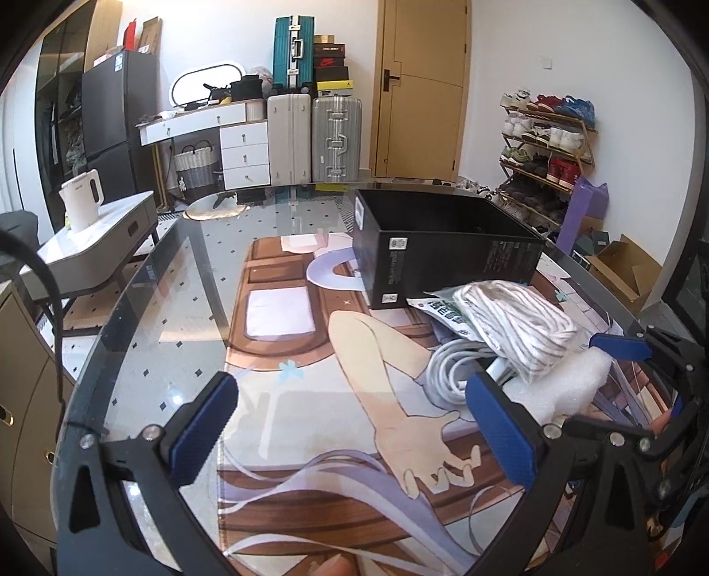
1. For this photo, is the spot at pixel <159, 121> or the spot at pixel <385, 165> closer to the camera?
spot at pixel <159, 121>
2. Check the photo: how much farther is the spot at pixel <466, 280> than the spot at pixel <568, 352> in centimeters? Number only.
10.1
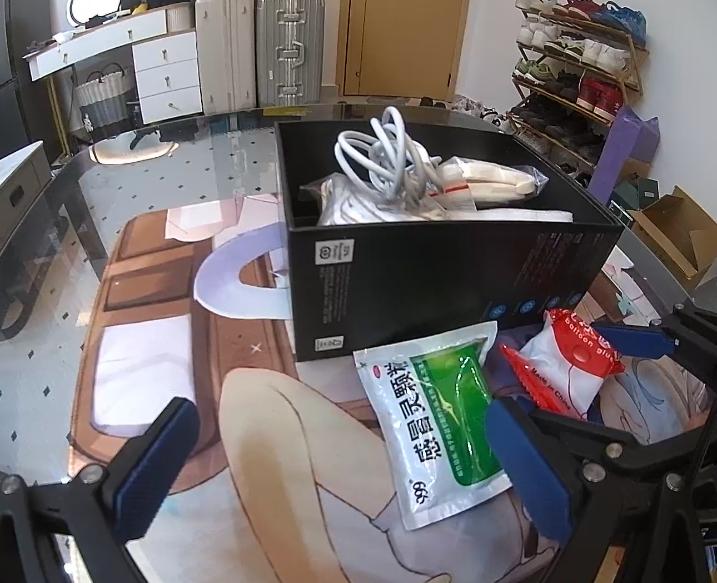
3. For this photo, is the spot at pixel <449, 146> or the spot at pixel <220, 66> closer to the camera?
spot at pixel <449, 146>
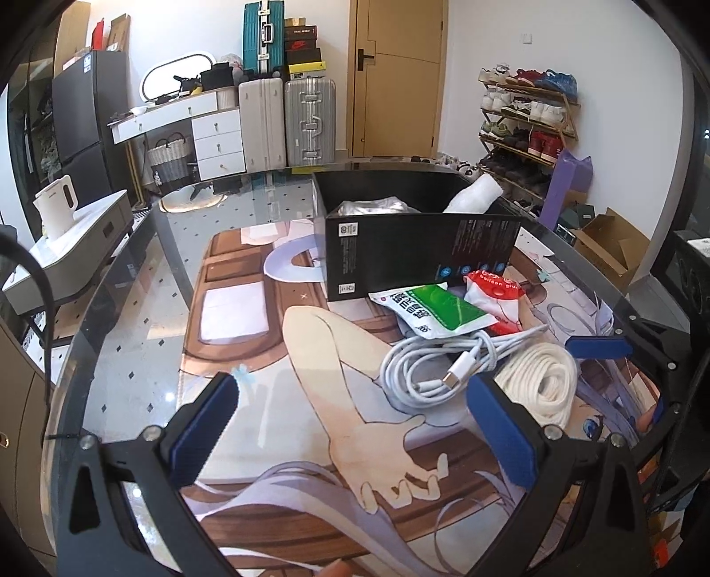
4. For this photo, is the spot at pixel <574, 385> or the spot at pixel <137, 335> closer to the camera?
spot at pixel <574, 385>
